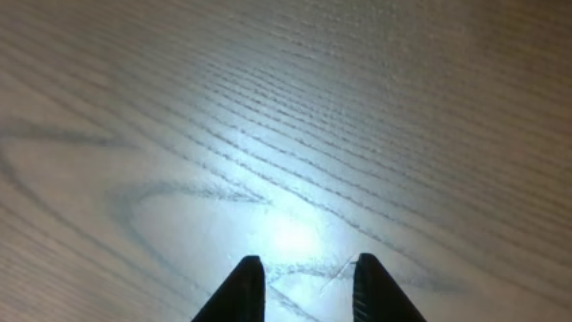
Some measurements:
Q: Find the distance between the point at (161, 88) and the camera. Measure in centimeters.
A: I'd say 23.5 cm.
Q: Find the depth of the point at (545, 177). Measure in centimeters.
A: Estimated at 19.5 cm.
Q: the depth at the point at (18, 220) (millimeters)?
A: Close to 294 mm.
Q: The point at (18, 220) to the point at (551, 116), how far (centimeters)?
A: Around 31.5 cm.
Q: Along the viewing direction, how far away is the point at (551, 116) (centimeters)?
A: Roughly 18.6 cm.
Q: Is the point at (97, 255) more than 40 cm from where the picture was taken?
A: Nope.
